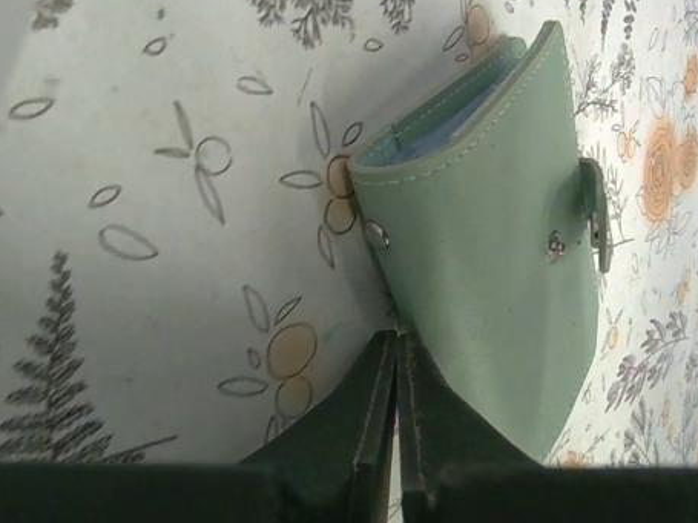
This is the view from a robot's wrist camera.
[request] Does point (513, 517) sit beyond the 7 cm mark from the camera?
[A] No
[B] Yes
[reply] [A]
[request] Work out how far point (117, 141) is from the camera's viewpoint.
[A] 48 cm
[B] 10 cm
[C] 104 cm
[D] 22 cm
[reply] [B]
[request] Point (640, 160) and point (227, 276): distance?
[A] 20 cm
[B] 32 cm
[C] 8 cm
[D] 13 cm
[reply] [A]
